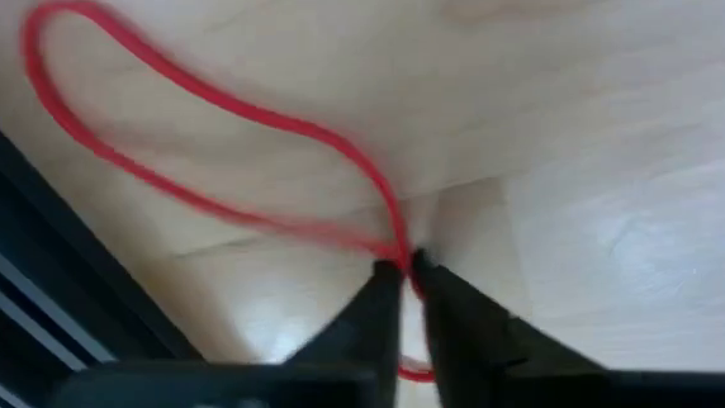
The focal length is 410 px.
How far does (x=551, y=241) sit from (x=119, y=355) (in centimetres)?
10.7

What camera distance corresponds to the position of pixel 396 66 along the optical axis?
0.211 ft

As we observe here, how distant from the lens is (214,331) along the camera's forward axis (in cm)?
11.2

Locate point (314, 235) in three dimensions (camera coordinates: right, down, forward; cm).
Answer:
(-1.0, 0.6, 8.6)

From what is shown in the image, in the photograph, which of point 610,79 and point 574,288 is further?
point 574,288

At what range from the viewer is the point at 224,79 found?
6.9cm

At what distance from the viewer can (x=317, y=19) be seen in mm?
63

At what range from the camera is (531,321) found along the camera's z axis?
0.312 ft

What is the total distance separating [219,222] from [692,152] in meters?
0.09

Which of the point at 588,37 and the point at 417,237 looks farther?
the point at 417,237

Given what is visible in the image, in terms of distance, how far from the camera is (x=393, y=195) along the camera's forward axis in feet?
0.26

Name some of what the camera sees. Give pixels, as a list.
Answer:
- red rubber band (205, 95)

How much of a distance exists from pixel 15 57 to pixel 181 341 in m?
0.08

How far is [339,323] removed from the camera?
0.07 meters

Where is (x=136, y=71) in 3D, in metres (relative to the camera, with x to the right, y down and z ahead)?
(-0.039, -0.023, 0.070)

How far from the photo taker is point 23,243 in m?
0.09
